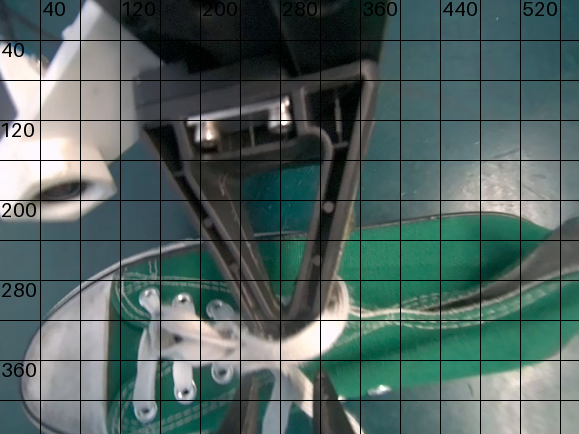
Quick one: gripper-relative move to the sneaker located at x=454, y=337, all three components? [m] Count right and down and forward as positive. (+0.063, -0.004, +0.012)
